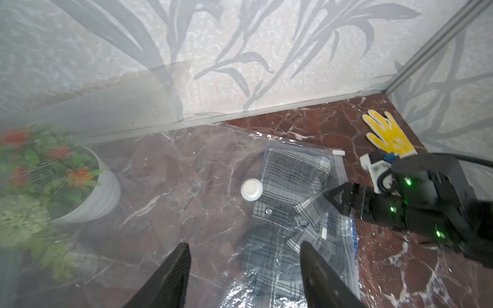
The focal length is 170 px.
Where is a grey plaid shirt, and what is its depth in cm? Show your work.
Position in the image: (293, 211)
Edge pixels: (252, 216), (336, 233)
Size in pixels = sqrt((336 - 252)^2 + (233 - 216)^2) = 86 px
True size: about 21.4 cm
Depth = focal length * true size / size in pixels = 170 * 21.4 / 86 = 42.3 cm
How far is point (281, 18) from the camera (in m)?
0.36
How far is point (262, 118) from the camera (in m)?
0.55
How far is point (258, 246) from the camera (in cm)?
39.3
